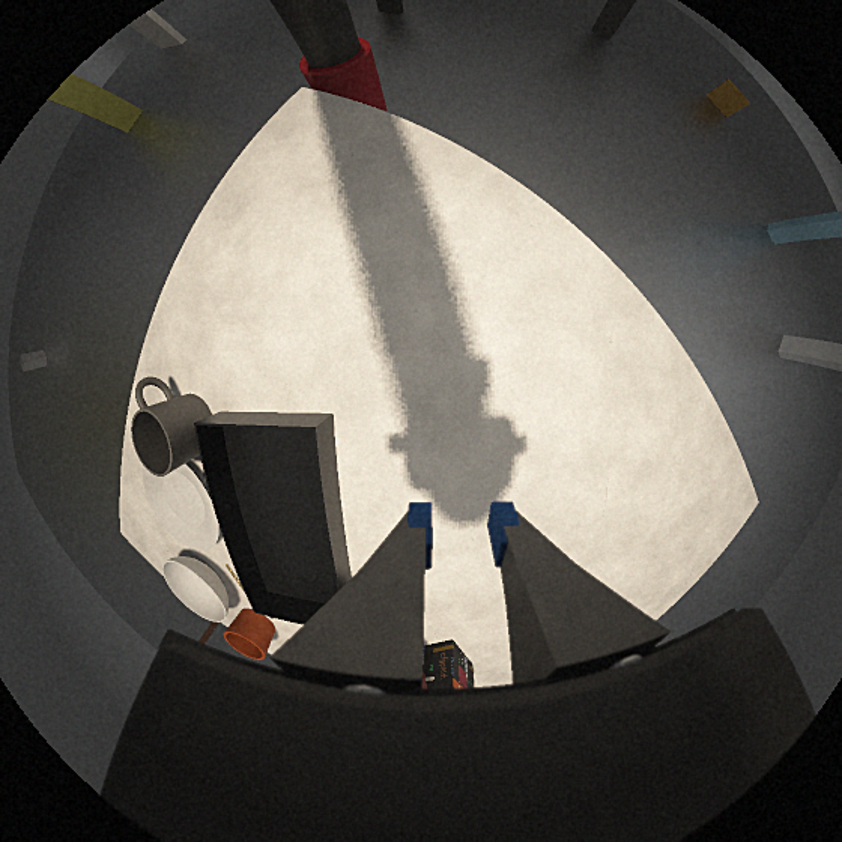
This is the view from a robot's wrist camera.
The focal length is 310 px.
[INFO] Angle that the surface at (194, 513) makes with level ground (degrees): 0 deg
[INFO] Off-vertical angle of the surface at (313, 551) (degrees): 90 deg
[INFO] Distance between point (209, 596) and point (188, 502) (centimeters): 20 cm
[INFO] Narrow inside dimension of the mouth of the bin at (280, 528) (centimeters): 14 cm
